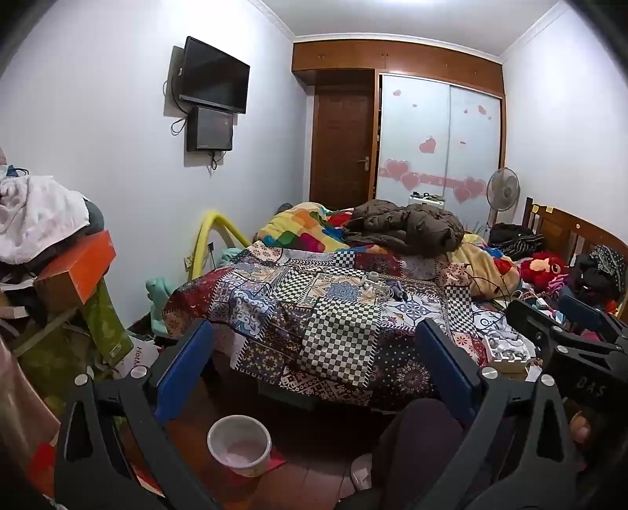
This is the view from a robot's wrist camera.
<question>Camera-to-point at <258, 183> range?
A: 2.16 meters B: 1.05 meters</question>
<answer>A: 2.16 meters</answer>
<question>Camera-to-point at <311, 103> range?
A: 2.92 meters B: 1.47 meters C: 5.81 meters</question>
<answer>A: 2.92 meters</answer>
<question>Camera-to-point at <347, 211> range?
A: 1.53 meters B: 0.75 meters</question>
<answer>A: 1.53 meters</answer>
<question>Camera-to-point at <473, 246> range?
A: 3.61 meters B: 1.00 meters C: 6.87 meters D: 1.90 meters</question>
<answer>B: 1.00 meters</answer>
<question>Camera-to-point at <371, 354> range?
A: 0.29 meters B: 0.59 meters C: 0.14 meters</question>
<answer>B: 0.59 meters</answer>
<question>Camera-to-point at <144, 329> range?
A: 1.07 meters B: 0.56 meters</question>
<answer>A: 1.07 meters</answer>
<question>So how far away from us is the point at <488, 131> in this picture?
A: 1.30 meters B: 1.91 meters C: 2.81 meters</question>
<answer>B: 1.91 meters</answer>
